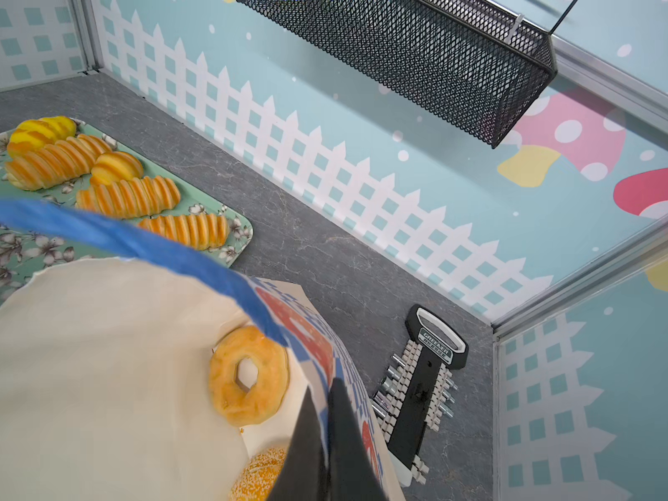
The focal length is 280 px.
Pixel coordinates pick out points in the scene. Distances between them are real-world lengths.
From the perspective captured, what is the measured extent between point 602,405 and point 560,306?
188mm

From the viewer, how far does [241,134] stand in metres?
0.66

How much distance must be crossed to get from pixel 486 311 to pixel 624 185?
339 millimetres

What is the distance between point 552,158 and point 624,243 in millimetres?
186

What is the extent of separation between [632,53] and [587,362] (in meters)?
0.41

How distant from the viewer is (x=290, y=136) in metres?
0.62

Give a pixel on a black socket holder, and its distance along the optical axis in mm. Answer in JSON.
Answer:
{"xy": [423, 381], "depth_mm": 488}

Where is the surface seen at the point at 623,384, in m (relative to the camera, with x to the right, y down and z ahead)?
(0.398, 0.173, 0.405)

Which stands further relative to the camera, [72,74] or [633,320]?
[72,74]

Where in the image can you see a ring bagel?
(247,374)

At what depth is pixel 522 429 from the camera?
0.51 meters

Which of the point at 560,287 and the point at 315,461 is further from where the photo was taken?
the point at 560,287

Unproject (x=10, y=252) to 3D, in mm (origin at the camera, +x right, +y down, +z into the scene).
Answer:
(-452, 2, 378)

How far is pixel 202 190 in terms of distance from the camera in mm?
567

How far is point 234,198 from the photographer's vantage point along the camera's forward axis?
23.00 inches

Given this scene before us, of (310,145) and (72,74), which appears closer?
(310,145)

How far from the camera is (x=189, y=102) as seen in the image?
26.50 inches

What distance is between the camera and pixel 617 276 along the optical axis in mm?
485

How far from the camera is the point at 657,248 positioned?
443mm
